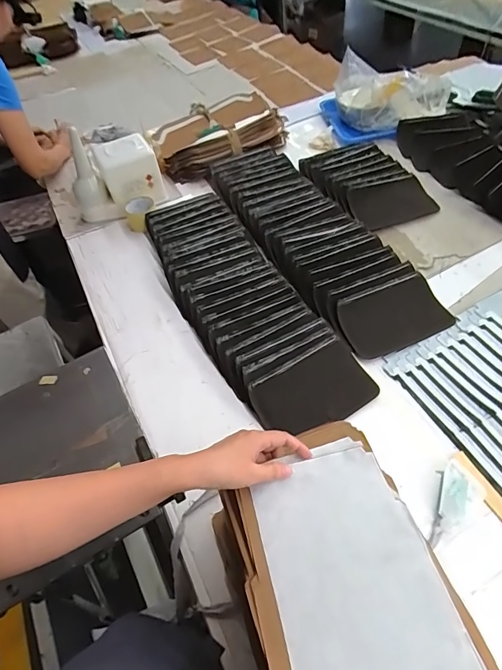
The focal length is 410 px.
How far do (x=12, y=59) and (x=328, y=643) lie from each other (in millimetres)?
2099

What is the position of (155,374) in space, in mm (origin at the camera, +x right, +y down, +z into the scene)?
(-195, 81, 830)

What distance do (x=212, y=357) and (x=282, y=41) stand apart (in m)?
1.494

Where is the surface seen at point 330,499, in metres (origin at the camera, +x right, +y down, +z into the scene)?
(0.095, 0.195, 0.486)

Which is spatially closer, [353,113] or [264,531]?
[264,531]

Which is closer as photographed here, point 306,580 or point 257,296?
point 306,580

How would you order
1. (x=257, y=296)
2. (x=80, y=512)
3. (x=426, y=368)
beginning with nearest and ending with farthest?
1. (x=80, y=512)
2. (x=426, y=368)
3. (x=257, y=296)

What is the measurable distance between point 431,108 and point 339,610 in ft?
4.577

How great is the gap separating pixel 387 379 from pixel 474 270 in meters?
0.359

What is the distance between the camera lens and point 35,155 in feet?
3.706

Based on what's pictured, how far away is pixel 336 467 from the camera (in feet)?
1.664

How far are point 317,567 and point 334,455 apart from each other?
4.99 inches

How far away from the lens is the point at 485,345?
785mm

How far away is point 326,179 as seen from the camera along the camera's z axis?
1.087m

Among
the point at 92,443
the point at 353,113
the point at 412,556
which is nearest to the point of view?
the point at 412,556

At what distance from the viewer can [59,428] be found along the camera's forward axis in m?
0.659

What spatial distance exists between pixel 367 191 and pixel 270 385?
607 millimetres

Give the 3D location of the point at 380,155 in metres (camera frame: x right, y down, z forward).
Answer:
(0.361, -0.501, 1.129)

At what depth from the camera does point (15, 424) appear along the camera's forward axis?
66.6 cm

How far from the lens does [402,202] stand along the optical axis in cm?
103.4

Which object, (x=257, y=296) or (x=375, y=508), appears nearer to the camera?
(x=375, y=508)

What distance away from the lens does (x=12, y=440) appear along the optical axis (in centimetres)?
65.1

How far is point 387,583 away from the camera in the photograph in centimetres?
43.3
